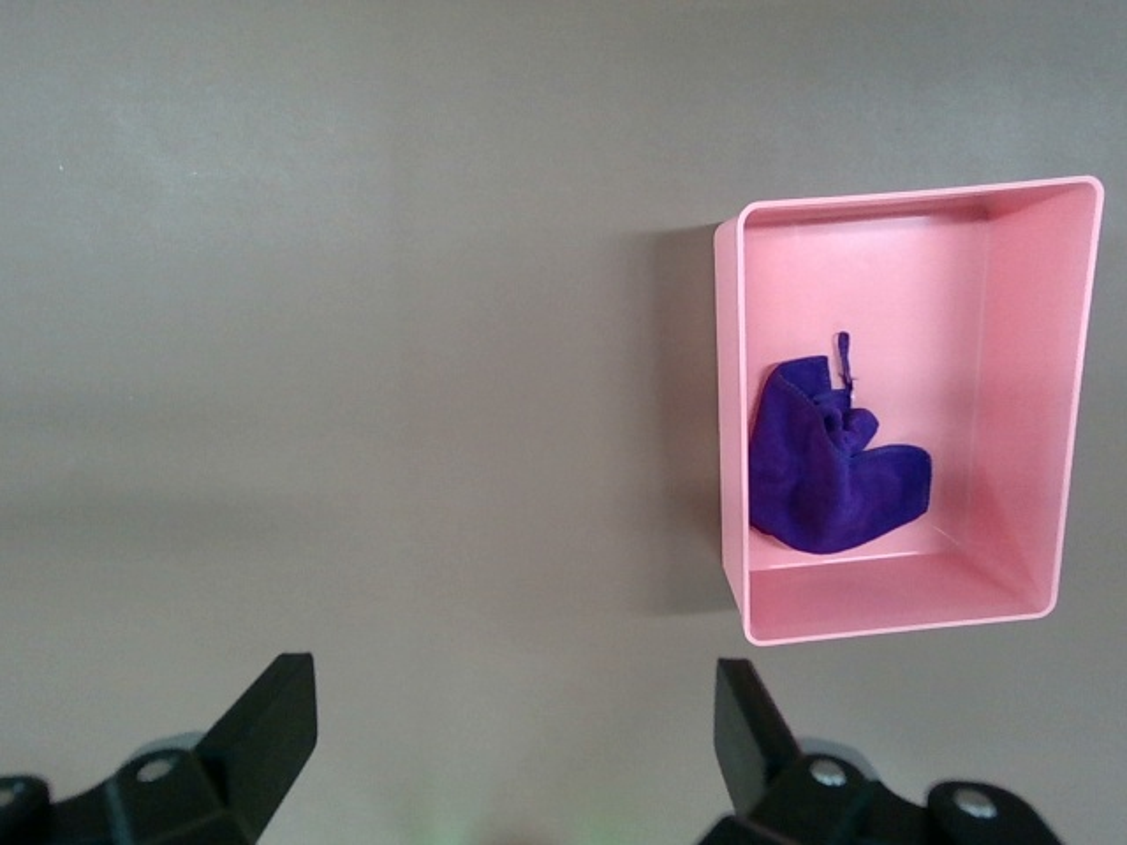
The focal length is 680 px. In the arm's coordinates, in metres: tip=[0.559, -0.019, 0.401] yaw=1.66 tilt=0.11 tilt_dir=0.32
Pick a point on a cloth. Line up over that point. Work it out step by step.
Cloth: at (819, 477)
Where the gripper would land: (536, 387)
Offset right in the picture ≈ 0.228 m
Offset up in the picture ≈ -0.074 m
Picture right, in the arm's axes = (cos(yaw), sin(yaw)) = (cos(1.66), sin(1.66)) = (-0.089, 0.996)
Picture up, in the arm's axes = (-sin(yaw), cos(yaw)) = (-0.996, -0.089)
Move = offset right * picture right + offset up * picture up = 0.228 * (-0.089, 0.996) + (-0.074) * (-0.996, -0.089) = (0.053, 0.234) m
Goal = tip + move = (0.559, -0.019) + (0.053, 0.234) = (0.612, 0.215) m
Length of the move = sqrt(0.053^2 + 0.234^2) = 0.240 m
Lined up already (within 0.02 m)? 0.240 >= 0.02, so no
